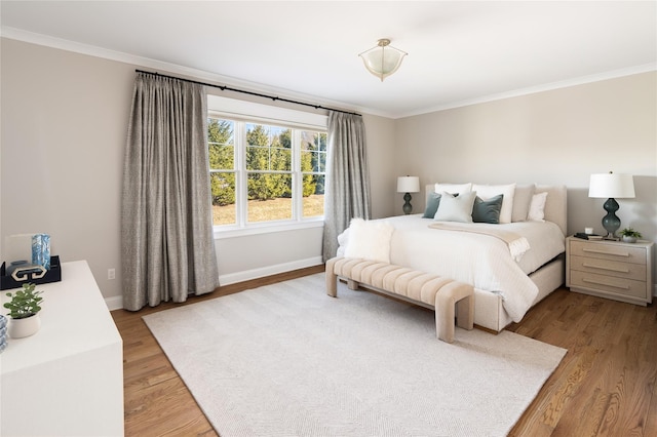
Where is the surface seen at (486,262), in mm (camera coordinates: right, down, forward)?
(1239, 343, 2631)

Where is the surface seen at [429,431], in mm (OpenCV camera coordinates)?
(488, 1029, 1616)

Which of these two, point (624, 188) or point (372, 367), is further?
point (624, 188)

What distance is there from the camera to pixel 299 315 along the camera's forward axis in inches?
119

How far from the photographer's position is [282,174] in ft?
14.9

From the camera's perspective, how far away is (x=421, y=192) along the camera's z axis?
5.57 metres

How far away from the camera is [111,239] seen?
10.5 ft

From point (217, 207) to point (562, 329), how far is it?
3.60 meters

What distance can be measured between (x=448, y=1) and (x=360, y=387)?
2535 mm

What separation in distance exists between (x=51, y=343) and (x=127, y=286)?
2.37 meters

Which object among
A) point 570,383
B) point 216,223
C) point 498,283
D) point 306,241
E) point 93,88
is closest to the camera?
point 570,383

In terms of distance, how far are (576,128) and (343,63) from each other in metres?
2.87

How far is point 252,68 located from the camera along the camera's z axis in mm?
3492

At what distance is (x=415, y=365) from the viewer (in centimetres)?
219

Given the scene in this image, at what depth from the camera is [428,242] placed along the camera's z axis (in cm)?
304

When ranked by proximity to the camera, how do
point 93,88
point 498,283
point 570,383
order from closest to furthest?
point 570,383
point 498,283
point 93,88

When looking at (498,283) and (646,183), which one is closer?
(498,283)

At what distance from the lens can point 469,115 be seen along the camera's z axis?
486cm

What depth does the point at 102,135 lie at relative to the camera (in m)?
3.09

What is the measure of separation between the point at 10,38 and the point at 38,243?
6.56 feet

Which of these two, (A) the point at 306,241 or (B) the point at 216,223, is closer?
(B) the point at 216,223

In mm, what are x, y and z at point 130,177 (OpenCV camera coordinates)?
(-1880, -386, 3184)

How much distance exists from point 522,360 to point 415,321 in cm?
85
